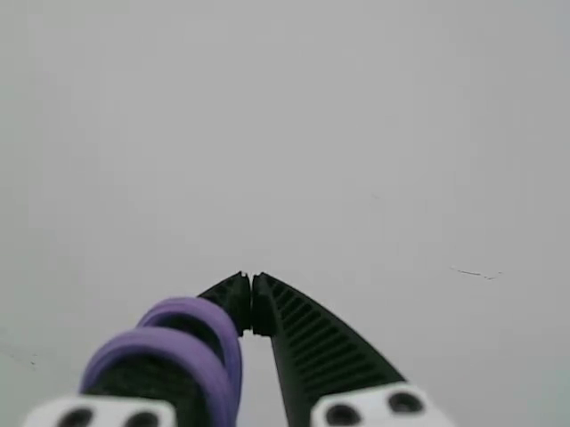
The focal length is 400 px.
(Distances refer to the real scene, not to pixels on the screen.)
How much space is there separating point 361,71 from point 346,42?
29 millimetres

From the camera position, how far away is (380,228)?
366 millimetres

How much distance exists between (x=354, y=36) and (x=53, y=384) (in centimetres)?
44.9

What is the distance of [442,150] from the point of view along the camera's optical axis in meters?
0.359

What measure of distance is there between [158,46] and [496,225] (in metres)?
0.351

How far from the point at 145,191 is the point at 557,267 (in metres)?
0.387

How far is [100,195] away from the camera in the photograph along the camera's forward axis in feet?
1.300

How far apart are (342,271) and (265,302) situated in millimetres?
262

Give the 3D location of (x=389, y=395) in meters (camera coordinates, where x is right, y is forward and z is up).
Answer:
(0.021, 0.077, -0.035)

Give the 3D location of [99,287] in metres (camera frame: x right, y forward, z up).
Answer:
(-0.179, 0.402, -0.078)

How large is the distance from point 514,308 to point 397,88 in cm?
22.4

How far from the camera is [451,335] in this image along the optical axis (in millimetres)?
370

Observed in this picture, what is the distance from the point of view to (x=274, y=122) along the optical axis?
1.214 ft

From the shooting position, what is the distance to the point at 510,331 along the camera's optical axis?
1.202 ft

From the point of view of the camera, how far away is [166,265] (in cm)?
39.1

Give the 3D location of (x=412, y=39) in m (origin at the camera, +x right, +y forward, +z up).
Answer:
(0.118, 0.356, 0.150)

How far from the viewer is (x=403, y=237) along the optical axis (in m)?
0.366

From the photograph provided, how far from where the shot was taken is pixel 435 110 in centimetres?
35.8
